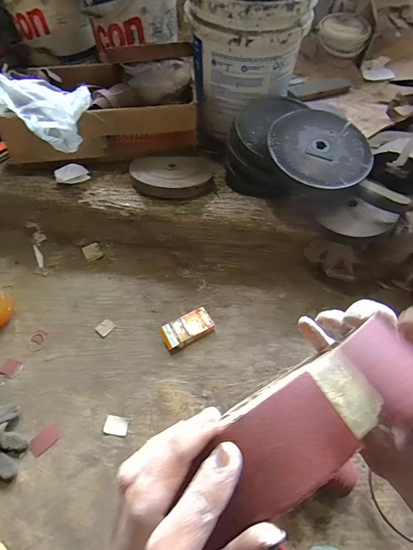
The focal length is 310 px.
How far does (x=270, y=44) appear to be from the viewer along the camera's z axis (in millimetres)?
687

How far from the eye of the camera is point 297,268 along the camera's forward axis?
73.9 cm

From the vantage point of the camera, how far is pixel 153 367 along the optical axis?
2.051 feet

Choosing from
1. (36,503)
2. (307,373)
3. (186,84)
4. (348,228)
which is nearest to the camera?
(307,373)

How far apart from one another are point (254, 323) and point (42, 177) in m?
0.642

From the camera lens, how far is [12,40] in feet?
4.380

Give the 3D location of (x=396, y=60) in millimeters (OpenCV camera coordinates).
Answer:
(703, -793, 1138)

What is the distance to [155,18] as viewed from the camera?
93.3 cm

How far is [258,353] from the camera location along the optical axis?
0.639m

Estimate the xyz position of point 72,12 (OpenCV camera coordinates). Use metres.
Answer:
(-0.453, -0.886, 1.040)

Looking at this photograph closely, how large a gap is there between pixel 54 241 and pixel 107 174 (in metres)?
0.228

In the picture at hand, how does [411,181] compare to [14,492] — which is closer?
[14,492]

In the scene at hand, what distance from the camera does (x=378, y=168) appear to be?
71.5 centimetres

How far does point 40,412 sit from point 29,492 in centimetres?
12.3

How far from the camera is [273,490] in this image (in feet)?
0.451

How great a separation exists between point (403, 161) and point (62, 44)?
1.194 meters

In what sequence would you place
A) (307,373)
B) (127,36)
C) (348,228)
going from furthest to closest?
1. (127,36)
2. (348,228)
3. (307,373)

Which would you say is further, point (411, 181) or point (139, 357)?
point (411, 181)

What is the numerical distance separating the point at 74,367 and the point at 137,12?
999mm

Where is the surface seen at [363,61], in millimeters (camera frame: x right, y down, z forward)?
(593, -806, 1163)

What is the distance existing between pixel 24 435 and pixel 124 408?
0.176 m

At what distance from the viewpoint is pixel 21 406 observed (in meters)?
0.577

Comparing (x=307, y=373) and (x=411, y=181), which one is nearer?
(x=307, y=373)
